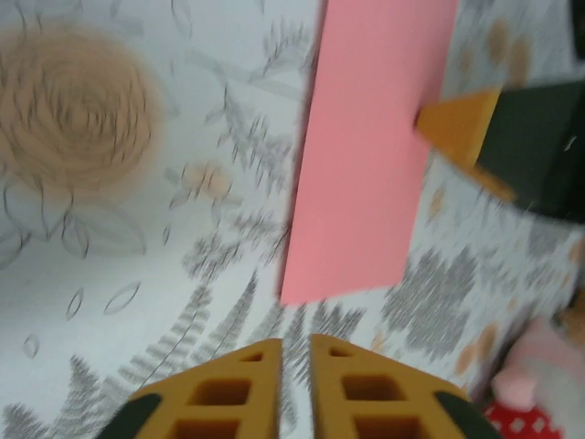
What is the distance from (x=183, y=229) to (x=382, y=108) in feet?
0.372

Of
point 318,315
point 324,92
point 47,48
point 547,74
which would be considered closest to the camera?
point 47,48

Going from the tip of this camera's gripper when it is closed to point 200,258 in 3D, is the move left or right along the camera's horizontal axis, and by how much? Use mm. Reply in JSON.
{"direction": "left", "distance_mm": 34}

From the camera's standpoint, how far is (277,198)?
14.7 centimetres

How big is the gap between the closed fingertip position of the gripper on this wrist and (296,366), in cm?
9.0

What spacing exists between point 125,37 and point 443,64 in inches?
6.70

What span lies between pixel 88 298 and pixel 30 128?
0.168 feet

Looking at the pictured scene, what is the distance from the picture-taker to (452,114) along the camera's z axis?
0.176 metres

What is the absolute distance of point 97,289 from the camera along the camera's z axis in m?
0.111

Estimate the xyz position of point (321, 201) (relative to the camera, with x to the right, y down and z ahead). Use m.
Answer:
(0.015, -0.008, 0.163)

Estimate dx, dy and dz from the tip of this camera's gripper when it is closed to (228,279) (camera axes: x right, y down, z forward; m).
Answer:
(-0.025, -0.012, 0.047)

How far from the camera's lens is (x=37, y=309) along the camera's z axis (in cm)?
10.2

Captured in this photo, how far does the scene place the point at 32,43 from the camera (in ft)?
0.294

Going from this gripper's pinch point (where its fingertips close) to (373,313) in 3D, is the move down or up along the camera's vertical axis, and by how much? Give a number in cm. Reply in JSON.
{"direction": "down", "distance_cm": 1.9}

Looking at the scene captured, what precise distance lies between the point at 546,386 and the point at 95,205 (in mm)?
398

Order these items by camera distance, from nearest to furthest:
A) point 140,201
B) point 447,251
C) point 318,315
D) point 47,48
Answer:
point 47,48 < point 140,201 < point 318,315 < point 447,251

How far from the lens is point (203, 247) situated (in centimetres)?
13.1

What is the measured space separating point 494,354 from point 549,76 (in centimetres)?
26.2

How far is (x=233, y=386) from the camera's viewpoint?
69 mm

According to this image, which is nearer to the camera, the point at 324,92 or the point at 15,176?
the point at 15,176

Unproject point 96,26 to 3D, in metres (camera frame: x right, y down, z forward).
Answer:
(-0.052, -0.053, 0.097)

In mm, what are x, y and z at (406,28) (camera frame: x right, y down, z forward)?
(58, -94, 175)

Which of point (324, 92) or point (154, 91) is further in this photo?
point (324, 92)

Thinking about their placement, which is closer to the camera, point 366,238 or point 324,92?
point 324,92

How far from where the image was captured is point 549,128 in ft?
0.516

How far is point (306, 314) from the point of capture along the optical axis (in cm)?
17.2

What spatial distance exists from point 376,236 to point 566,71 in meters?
0.281
